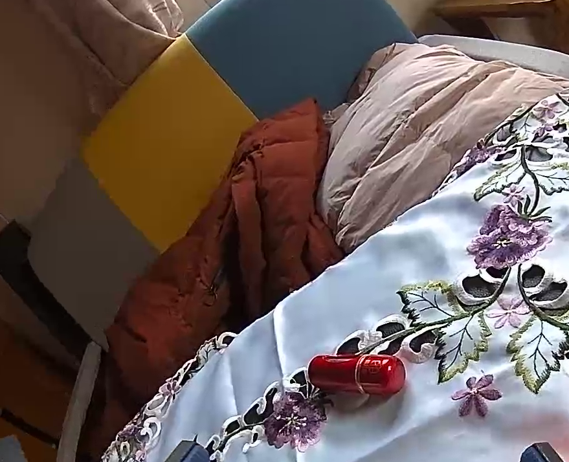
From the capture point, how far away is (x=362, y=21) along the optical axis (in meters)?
0.77

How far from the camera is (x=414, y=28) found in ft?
3.26

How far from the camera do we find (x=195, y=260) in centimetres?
73.5

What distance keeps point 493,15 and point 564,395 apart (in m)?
0.83

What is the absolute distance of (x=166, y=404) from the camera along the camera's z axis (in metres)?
0.43

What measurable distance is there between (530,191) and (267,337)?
0.884 ft

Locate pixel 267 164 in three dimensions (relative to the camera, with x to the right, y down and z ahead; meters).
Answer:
(-0.028, -0.105, 0.621)

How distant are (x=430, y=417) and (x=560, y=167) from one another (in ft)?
0.75

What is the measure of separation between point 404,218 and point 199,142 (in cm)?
60.9

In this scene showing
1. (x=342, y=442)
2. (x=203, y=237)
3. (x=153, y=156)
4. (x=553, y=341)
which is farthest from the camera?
(x=153, y=156)

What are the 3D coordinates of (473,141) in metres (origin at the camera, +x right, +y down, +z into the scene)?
(0.199, -0.108, 0.398)

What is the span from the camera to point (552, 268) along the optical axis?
0.21 meters

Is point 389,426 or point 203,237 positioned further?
point 203,237

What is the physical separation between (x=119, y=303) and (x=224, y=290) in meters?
0.51

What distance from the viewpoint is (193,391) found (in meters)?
0.40

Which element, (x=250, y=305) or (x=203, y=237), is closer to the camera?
(x=250, y=305)

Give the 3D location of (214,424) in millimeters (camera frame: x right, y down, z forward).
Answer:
(-71, 175, 338)

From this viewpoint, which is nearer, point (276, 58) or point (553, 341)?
point (553, 341)

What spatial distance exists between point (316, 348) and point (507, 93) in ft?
1.18

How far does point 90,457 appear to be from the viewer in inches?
30.27

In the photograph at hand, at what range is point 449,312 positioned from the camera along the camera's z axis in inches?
9.82

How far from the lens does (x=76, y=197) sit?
3.064 feet

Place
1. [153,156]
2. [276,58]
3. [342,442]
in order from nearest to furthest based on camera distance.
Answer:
[342,442], [276,58], [153,156]
